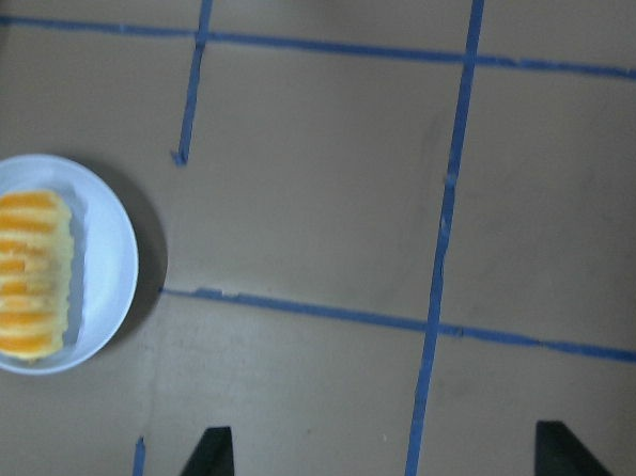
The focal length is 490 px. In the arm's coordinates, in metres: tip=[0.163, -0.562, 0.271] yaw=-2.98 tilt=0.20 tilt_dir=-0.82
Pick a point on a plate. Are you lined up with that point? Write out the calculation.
Plate: pixel (105, 248)
Going straight down, the gripper lands at: (396, 345)
Offset right in the image ≈ -0.266 m
Offset up in the image ≈ 0.091 m
Image right, in the arm's axes = (cos(yaw), sin(yaw)) = (cos(-2.98), sin(-2.98)) = (-0.987, -0.161)
Image up, in the arm's axes = (-sin(yaw), cos(yaw)) = (0.161, -0.987)
Move = offset right * image right + offset up * image up = -0.266 * (-0.987, -0.161) + 0.091 * (0.161, -0.987) = (0.277, -0.047) m
Goal = tip + move = (0.163, -0.562) + (0.277, -0.047) = (0.440, -0.609) m
Distance to move = sqrt(0.277^2 + (-0.047)^2) = 0.281 m
Lined up (within 0.02 m)? 0.281 >= 0.02, so no
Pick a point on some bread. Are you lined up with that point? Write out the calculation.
Bread: pixel (36, 242)
Going straight down, the gripper lands at: (396, 345)
Offset right in the image ≈ -0.304 m
Offset up in the image ≈ 0.093 m
Image right, in the arm's axes = (cos(yaw), sin(yaw)) = (cos(-2.98), sin(-2.98)) = (-0.987, -0.161)
Image up, in the arm's axes = (-sin(yaw), cos(yaw)) = (0.161, -0.987)
Move = offset right * image right + offset up * image up = -0.304 * (-0.987, -0.161) + 0.093 * (0.161, -0.987) = (0.315, -0.043) m
Goal = tip + move = (0.163, -0.562) + (0.315, -0.043) = (0.478, -0.605) m
Distance to move = sqrt(0.315^2 + (-0.043)^2) = 0.318 m
Lined up (within 0.02 m)? 0.318 >= 0.02, so no
